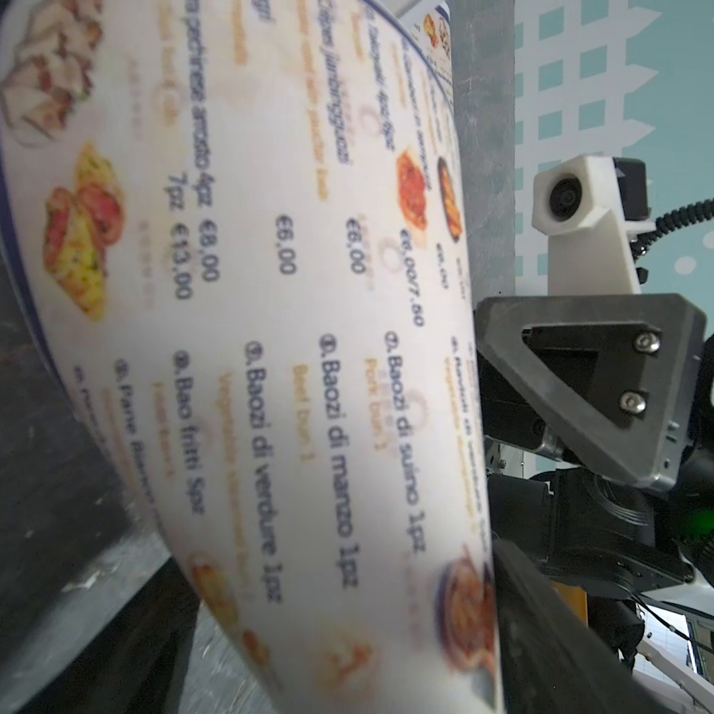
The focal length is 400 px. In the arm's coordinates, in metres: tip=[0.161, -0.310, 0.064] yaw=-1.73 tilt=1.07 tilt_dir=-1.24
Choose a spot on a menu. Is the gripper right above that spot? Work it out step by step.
Menu: pixel (218, 150)
Going straight down, the gripper lands at: (336, 572)
Gap right in the image ≈ -0.036 m
Gap up in the image ≈ 0.080 m
Image right, in the arm's axes = (cos(yaw), sin(yaw)) = (cos(-1.73), sin(-1.73)) = (-0.159, -0.987)
Image up, in the arm's axes = (-sin(yaw), cos(yaw)) = (0.987, -0.159)
Move = gap right * image right + gap up * image up = -0.036 * (-0.159, -0.987) + 0.080 * (0.987, -0.159) = (0.085, 0.023) m
Goal = tip + move = (0.161, -0.310) + (0.085, 0.023) = (0.246, -0.287) m
Distance to move = sqrt(0.085^2 + 0.023^2) = 0.088 m
Lined up (within 0.02 m)? 0.088 >= 0.02, so no
